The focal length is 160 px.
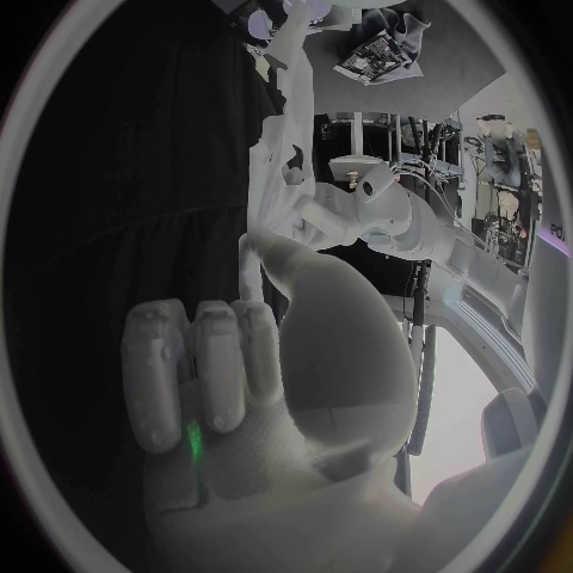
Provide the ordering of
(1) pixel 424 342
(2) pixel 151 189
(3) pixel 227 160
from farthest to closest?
(3) pixel 227 160 → (1) pixel 424 342 → (2) pixel 151 189

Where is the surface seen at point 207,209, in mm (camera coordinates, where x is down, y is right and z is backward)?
(-225, -275, -524)

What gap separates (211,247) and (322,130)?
8.793 ft

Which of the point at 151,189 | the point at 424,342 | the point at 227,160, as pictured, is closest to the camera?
the point at 151,189

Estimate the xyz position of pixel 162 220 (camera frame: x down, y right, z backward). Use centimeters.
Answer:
(-15.1, -34.1, -36.9)

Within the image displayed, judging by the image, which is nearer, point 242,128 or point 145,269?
point 145,269

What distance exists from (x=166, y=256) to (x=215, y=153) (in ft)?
1.191

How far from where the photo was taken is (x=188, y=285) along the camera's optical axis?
1.586 ft

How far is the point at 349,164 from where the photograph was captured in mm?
1307

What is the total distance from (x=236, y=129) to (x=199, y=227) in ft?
1.371

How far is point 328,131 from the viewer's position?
2137 mm

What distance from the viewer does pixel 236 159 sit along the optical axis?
0.625 meters

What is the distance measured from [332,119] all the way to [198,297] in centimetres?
249.7

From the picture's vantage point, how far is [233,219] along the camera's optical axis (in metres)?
0.674

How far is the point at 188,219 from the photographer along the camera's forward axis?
17.84 inches

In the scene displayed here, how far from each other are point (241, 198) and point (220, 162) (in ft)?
0.615

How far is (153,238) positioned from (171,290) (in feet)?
0.453

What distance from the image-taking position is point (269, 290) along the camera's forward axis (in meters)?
1.092

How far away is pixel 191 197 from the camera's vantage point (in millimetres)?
451

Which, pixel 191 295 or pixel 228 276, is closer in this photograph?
pixel 191 295

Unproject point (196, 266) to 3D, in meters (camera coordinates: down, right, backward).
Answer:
(-0.055, -0.301, -0.513)

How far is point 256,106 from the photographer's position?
0.666 m
